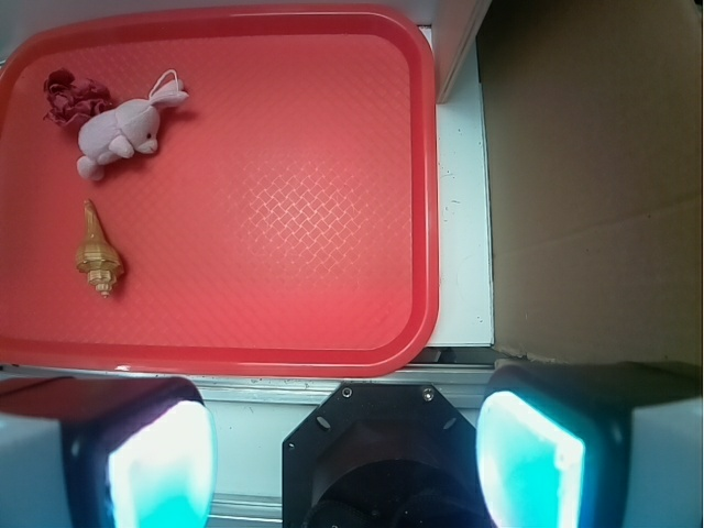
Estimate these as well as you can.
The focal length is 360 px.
What's the distance from my viewpoint to the point at x=283, y=215 (centimeters)? Roughly is fine.
Answer: Relative to the camera, the point at x=283, y=215 sits at a depth of 30 centimetres.
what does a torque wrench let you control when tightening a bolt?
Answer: The tightening torque applied
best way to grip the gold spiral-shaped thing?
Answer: Gently, around its wide part
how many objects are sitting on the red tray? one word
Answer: Three
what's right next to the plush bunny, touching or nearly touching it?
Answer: A dark red, crumpled flower-like object
is the point at x=265, y=431 closer than 70 centimetres to the camera
(yes/no)
Answer: Yes
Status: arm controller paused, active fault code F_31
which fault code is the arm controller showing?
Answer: The arm controller is showing fault code F_31.
Please verify whether the lens is less than 58 centimetres from the bunny seen at x=119, y=130. (yes/no)
Answer: Yes
